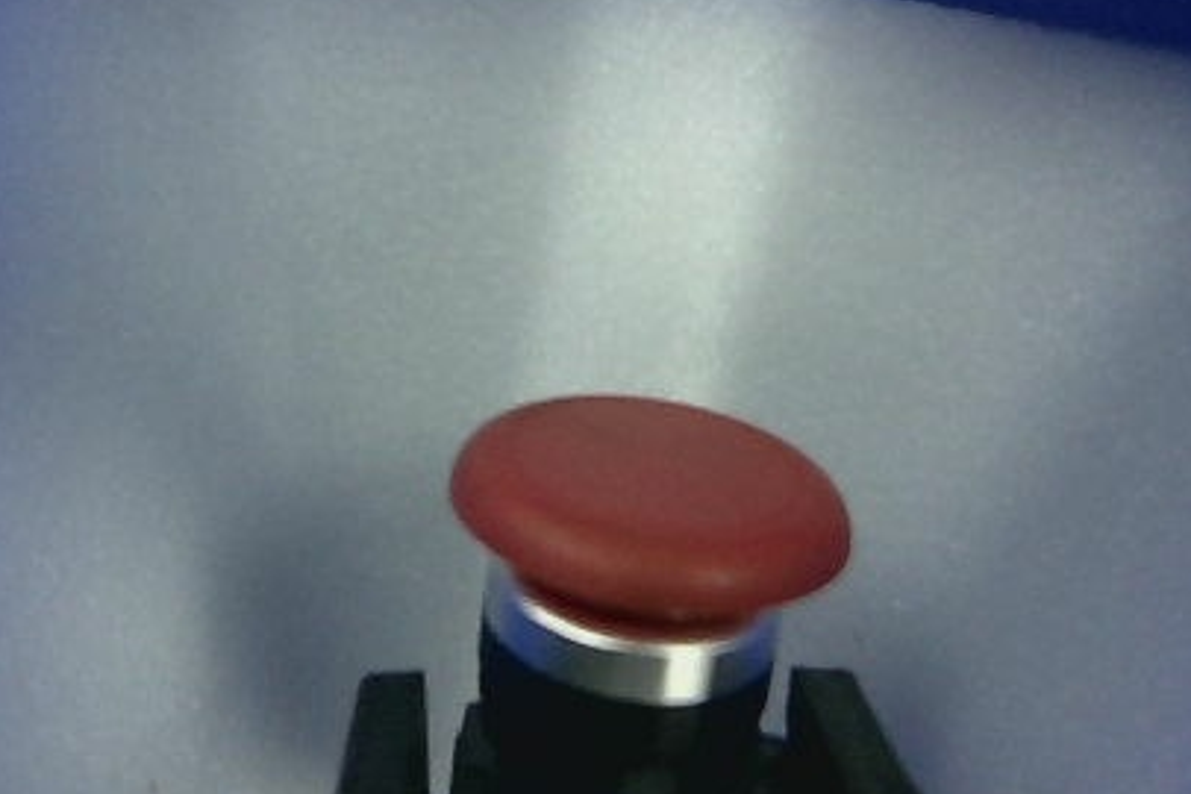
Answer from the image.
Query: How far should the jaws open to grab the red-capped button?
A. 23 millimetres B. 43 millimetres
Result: B. 43 millimetres
